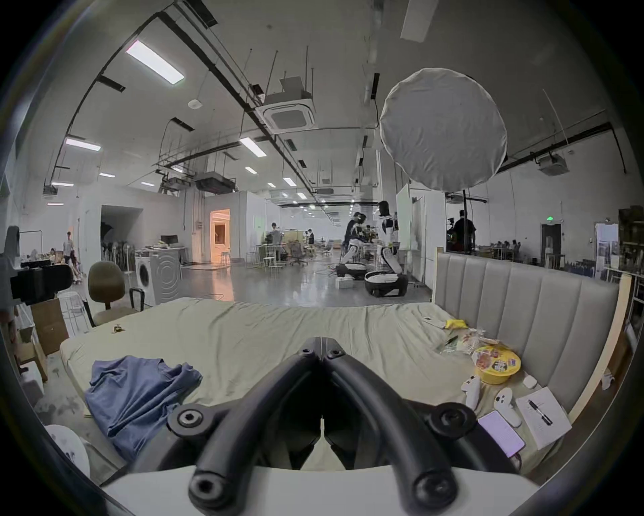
[request] In this image, is the pale green bed sheet at 252,334 over 2.1 ft away from the camera?
[reply] yep
[request] From where the camera is, is pixel 421,234 the more distant one compared to pixel 328,300?
[reply] yep
[request] what depth is pixel 273,217 at
Give it in feet. Answer in a sentence.
[reply] Its depth is about 25.5 ft.
[request] which one is more distant pixel 171,231 or pixel 459,136
Tell me briefly.
[reply] Pixel 171,231, I'd say.
[request] I'm trying to figure out if pixel 477,178 or pixel 402,297 is closer to the camera. Which? Answer in a sentence.
[reply] That would be pixel 477,178.
[request] For the log: distance between pixel 273,217 and the pale green bed sheet at 252,334 (feet)? Tell me briefly.
[reply] Straight line: 24.5 ft.
